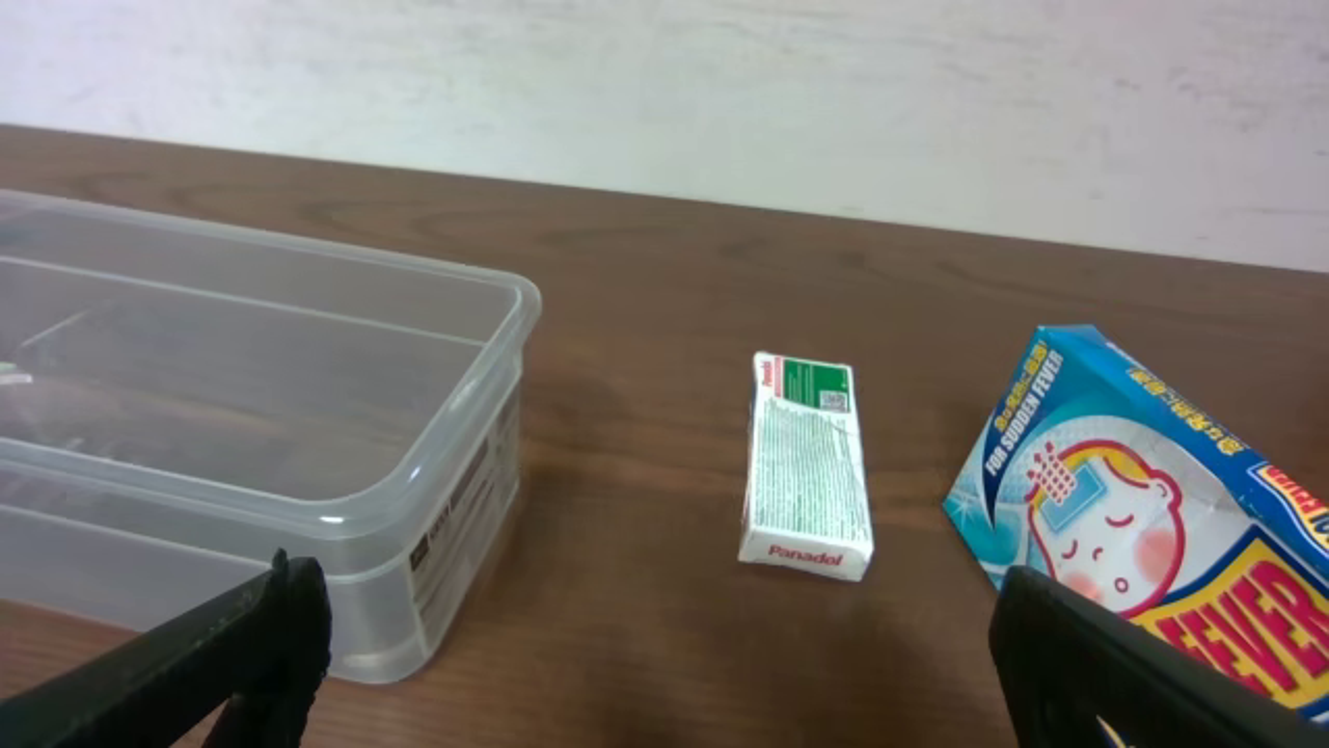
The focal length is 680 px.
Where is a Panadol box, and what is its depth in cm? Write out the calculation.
Position in the image: (808, 462)
Endpoints: (750, 462), (862, 470)
Span in pixels = √((862 − 750)² + (470 − 462)²) = 112 px
Real span ≈ 5.0 cm
Depth = focal length × real span / span in pixels = 680 × 5.0 / 112 = 30.4 cm
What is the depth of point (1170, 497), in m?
0.20
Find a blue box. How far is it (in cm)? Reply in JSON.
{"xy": [1153, 510], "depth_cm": 21.0}
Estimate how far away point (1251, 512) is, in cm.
18.5
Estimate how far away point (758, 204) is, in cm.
57.6
